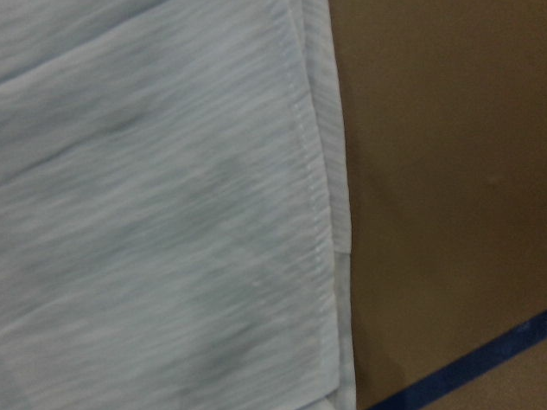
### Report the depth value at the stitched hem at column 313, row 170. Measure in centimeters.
Roughly 14.7cm from the viewpoint.

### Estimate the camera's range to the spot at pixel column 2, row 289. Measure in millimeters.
140mm.

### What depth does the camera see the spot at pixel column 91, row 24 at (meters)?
That's 0.143m.

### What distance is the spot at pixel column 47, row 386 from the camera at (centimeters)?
The spot at pixel column 47, row 386 sits about 14.1cm away.

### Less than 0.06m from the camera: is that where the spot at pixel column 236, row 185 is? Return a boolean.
False

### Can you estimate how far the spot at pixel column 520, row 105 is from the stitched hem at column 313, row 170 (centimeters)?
About 8.5cm apart.

